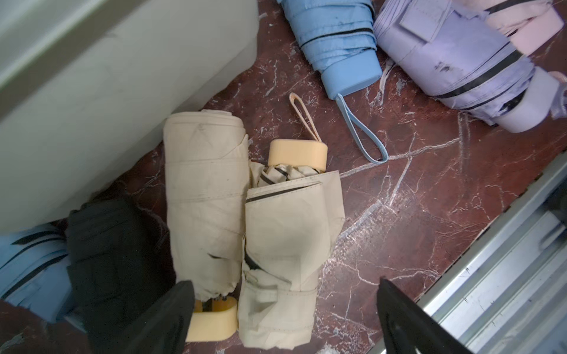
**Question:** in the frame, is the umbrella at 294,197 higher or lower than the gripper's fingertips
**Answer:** higher

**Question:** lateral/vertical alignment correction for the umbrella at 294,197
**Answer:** right by 9 mm; up by 6 mm

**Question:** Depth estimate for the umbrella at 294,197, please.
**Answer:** 153 mm

